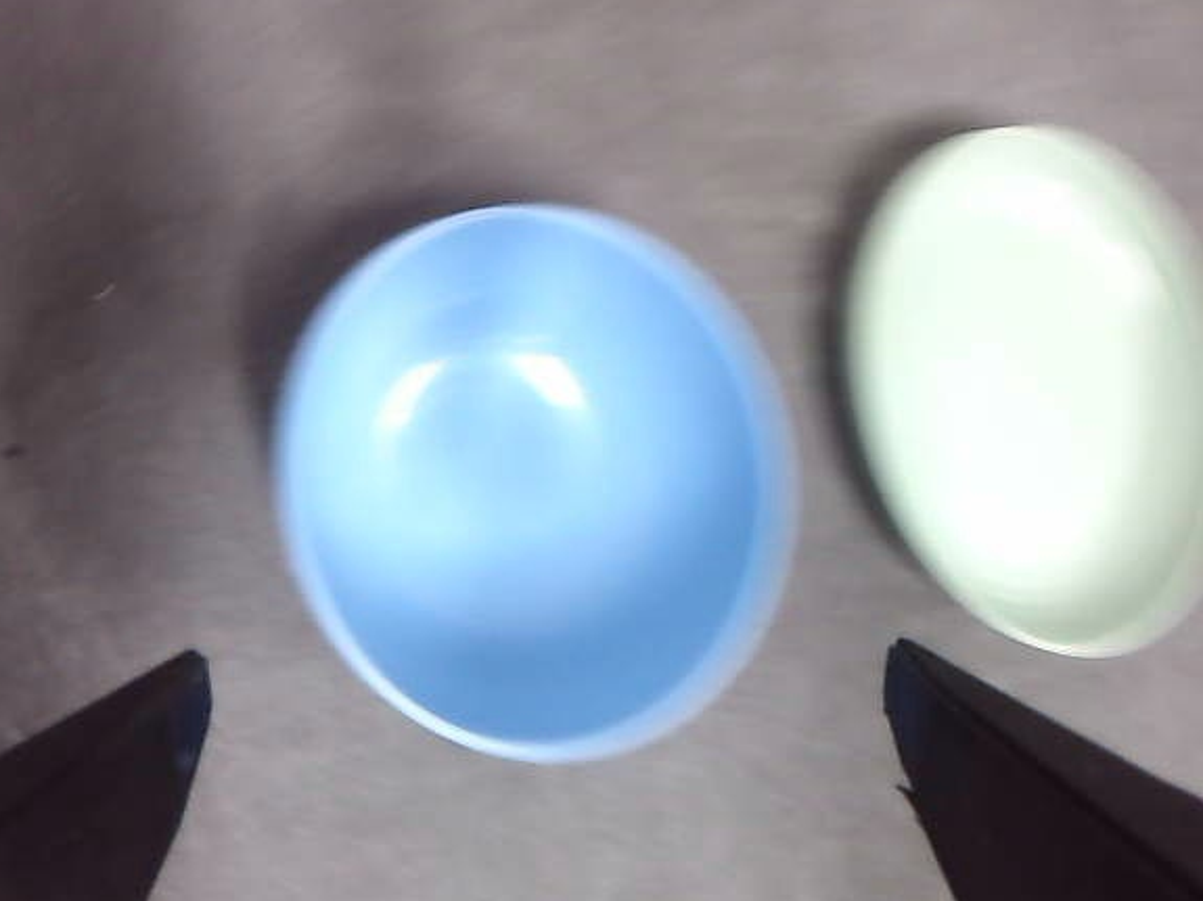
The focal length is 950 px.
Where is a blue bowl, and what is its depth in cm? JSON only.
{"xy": [538, 469], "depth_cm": 28.9}
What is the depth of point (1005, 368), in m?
0.379
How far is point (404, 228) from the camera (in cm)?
29.0
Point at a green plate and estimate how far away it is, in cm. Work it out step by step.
Location: (1026, 306)
Endpoints: (1025, 128), (1025, 640)
Span in the image = 640 - 128 = 512 px
Actual span ≈ 19.9 cm
Depth = focal length * actual span / span in the image = 950 * 19.9 / 512 = 36.9 cm
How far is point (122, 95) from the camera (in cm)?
26.1
